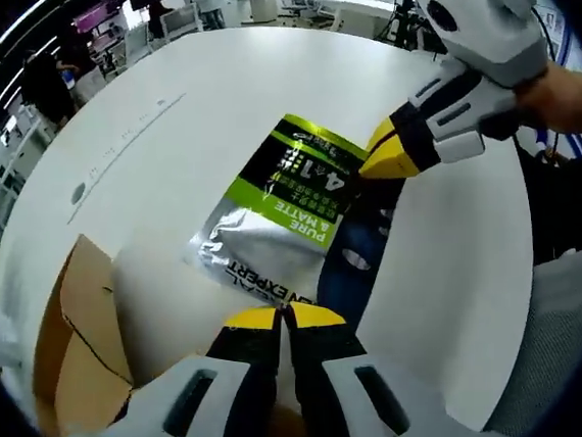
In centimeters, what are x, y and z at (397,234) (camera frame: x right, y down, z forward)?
(8.7, 1.4, 16.2)

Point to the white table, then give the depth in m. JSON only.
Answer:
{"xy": [207, 98], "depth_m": 0.273}

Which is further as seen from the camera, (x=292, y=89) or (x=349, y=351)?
(x=292, y=89)

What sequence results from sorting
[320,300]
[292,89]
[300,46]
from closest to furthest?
[320,300]
[292,89]
[300,46]

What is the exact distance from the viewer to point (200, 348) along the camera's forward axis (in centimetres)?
13.0

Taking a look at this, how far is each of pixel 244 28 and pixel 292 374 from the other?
0.86 metres

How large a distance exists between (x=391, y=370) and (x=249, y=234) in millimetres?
122

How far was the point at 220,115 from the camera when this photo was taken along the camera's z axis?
9.75 inches

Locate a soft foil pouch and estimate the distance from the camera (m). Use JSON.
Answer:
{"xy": [292, 207], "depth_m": 0.151}

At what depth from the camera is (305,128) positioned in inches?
6.68

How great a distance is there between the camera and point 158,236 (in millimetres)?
174

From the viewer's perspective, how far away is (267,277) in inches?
5.79

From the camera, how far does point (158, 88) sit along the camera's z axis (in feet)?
1.07

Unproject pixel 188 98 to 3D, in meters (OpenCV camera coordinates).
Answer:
(-0.166, -0.193, 0.282)

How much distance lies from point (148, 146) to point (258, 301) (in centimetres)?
24.8

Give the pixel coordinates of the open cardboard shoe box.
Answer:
(79,349)

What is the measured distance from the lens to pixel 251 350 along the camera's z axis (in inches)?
2.55

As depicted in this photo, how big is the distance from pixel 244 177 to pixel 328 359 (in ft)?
0.43

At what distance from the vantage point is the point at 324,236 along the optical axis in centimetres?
15.0

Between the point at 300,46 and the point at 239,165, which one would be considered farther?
the point at 300,46
